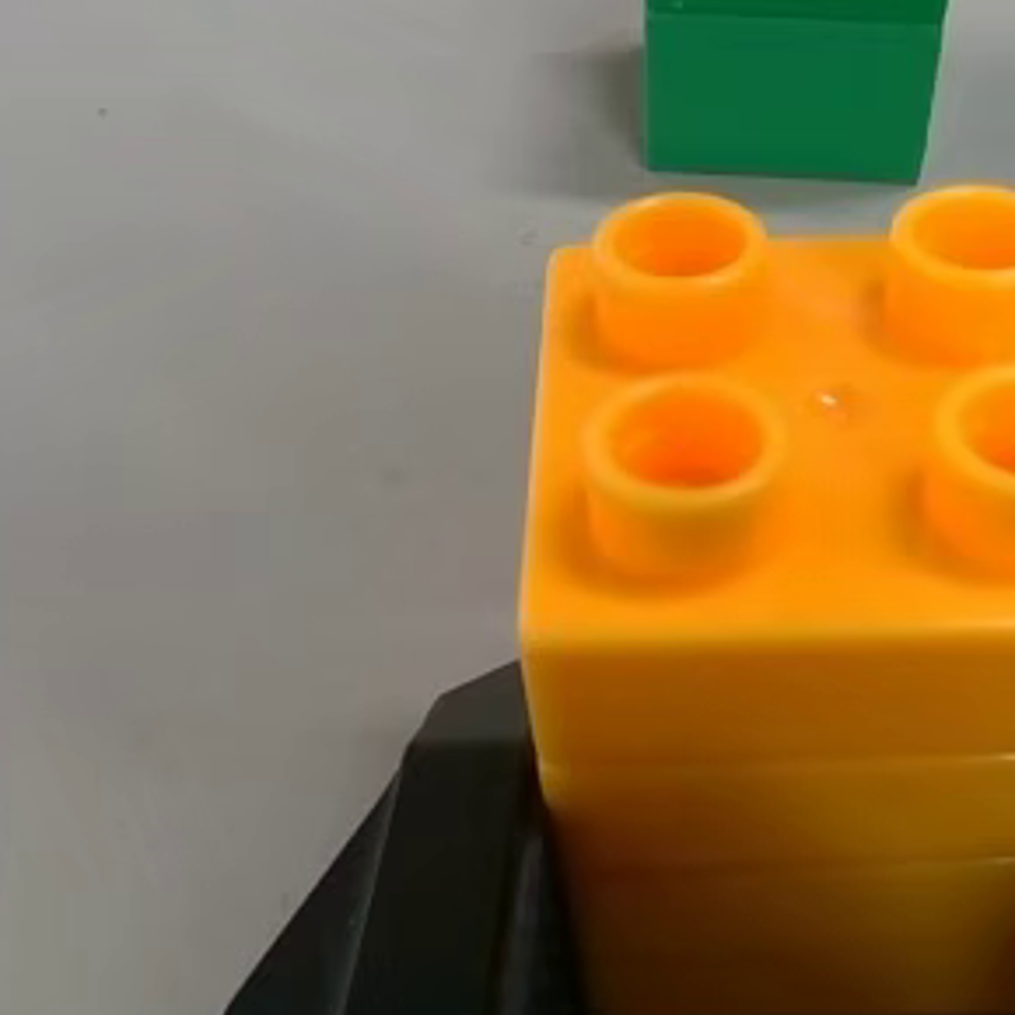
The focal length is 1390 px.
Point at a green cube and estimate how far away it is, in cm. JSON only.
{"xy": [747, 96], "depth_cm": 14.7}
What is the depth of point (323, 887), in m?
0.075
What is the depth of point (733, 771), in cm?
7.2
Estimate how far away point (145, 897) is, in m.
0.095
